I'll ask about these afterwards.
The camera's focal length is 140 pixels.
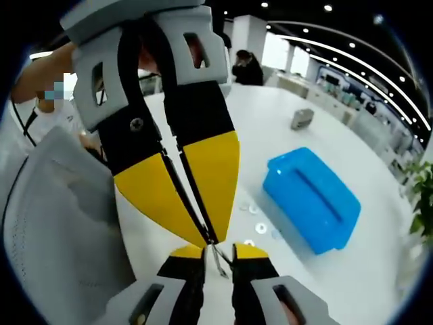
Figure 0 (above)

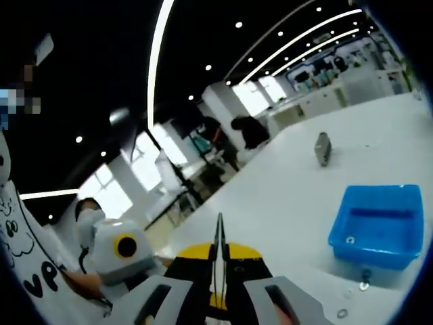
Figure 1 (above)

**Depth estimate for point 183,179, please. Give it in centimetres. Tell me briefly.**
Point 183,179 has a depth from the camera of 88.0 cm.

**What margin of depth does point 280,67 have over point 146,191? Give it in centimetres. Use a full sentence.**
Subtracting the depth of point 146,191 from that of point 280,67 gives 54.4 cm.

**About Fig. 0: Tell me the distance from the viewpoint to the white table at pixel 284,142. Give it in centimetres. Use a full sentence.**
The image puts the white table at pixel 284,142 at a depth of 34.6 cm.

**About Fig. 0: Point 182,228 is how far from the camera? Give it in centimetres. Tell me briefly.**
The distance from the camera to point 182,228 is 5.5 cm.

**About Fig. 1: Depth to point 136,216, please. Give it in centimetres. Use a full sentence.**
The estimated depth of point 136,216 from the camera is 345.4 cm.

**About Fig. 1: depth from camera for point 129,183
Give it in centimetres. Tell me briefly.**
The range from the camera to point 129,183 is 341.8 cm.

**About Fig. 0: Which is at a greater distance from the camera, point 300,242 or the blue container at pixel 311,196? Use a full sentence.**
Of point 300,242 and the blue container at pixel 311,196, the one farther from the camera is the blue container at pixel 311,196.

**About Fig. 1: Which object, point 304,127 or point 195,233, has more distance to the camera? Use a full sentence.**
Comparing how far point 304,127 and point 195,233 are from the camera, the farther is point 304,127.

